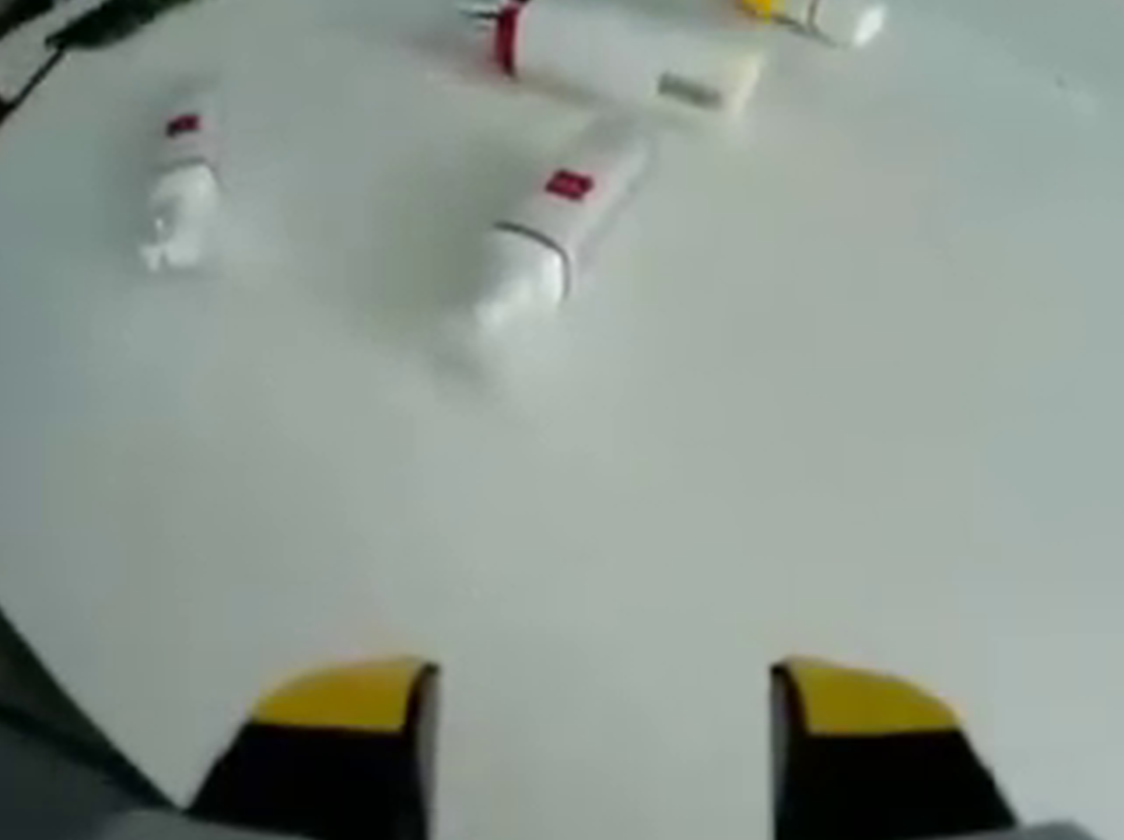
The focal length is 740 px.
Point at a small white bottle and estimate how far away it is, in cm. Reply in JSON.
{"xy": [551, 236], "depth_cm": 23.4}
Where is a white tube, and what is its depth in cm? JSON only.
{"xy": [572, 43], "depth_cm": 33.8}
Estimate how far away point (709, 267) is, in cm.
26.9
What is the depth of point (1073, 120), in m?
0.404
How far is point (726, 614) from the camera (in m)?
0.183
